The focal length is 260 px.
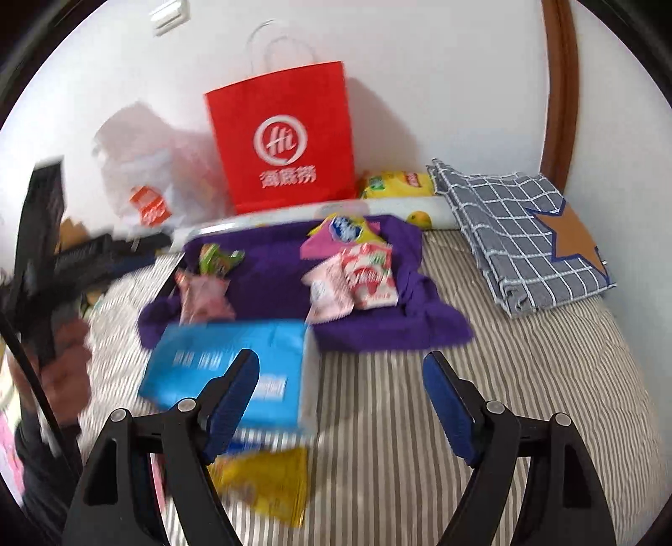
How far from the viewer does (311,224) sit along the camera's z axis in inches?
14.82

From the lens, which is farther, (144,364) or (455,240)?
(455,240)

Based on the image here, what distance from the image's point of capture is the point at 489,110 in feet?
1.221

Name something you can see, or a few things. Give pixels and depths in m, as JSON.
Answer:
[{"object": "blue box", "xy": [203, 346], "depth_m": 0.191}, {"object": "purple cloth", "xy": [269, 269], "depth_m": 0.354}, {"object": "yellow-and-pink packet", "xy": [345, 233], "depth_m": 0.302}, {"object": "yellow packet", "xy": [269, 483], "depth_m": 0.121}, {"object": "red bag", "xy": [286, 139], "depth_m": 0.352}, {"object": "striped bedding", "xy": [525, 378], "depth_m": 0.195}]

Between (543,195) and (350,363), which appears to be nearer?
(350,363)

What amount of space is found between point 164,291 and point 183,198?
19.0 cm

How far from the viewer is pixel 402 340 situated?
231mm

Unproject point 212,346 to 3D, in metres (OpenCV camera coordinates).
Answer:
(-0.106, 0.050, 0.190)

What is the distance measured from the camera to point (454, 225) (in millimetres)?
380

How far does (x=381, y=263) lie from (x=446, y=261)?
124mm

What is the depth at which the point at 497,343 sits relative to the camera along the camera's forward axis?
0.230 m

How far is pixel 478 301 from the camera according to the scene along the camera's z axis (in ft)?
0.909

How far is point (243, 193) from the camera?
0.421 metres

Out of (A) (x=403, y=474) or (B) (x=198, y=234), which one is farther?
(B) (x=198, y=234)

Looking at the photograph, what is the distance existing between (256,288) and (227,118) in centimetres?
28.1

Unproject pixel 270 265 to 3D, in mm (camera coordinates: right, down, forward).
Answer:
(-101, -29, 359)

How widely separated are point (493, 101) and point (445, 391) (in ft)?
1.844

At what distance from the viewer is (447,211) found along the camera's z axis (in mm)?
374
